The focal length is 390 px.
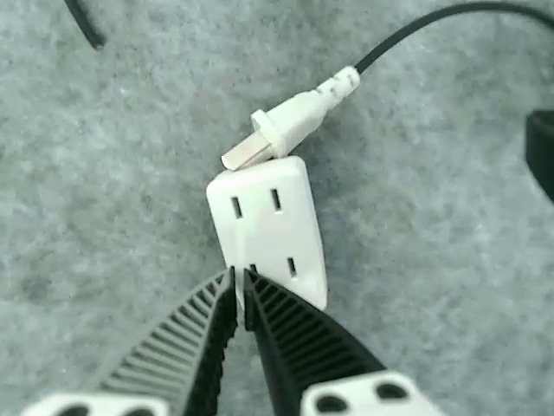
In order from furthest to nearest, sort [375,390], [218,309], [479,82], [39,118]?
1. [479,82]
2. [39,118]
3. [218,309]
4. [375,390]

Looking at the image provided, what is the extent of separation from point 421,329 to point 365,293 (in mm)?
29

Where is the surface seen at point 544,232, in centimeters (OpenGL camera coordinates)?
(11.3, -1.0, -16.5)

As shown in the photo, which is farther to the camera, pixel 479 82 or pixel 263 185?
pixel 479 82

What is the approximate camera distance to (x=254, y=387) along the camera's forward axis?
0.469ft

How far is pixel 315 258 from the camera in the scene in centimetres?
11.5

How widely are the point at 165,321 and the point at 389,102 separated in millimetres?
111

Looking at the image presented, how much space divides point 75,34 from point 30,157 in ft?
0.139

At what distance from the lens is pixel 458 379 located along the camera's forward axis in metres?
0.160

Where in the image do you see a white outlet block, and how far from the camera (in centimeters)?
[269, 230], 11.4 centimeters

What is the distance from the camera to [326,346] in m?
0.087

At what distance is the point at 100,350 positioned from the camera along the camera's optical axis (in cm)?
13.2

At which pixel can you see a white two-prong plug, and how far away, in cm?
(290, 121), 12.2 cm

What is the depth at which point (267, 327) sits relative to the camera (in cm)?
9.3

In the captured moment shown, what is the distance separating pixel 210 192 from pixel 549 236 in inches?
5.70

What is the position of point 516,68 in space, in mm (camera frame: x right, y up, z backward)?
(98, 57, -159)

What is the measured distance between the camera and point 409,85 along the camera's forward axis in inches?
5.90

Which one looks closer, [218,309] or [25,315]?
[218,309]

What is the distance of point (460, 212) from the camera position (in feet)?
0.514
